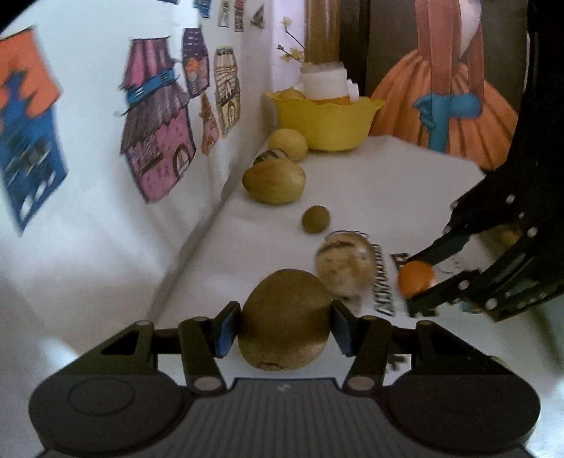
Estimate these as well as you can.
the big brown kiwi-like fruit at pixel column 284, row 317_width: 0.049 m.
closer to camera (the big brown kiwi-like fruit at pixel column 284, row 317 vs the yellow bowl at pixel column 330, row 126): The big brown kiwi-like fruit.
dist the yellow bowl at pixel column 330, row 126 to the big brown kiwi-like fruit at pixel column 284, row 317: 0.345 m.
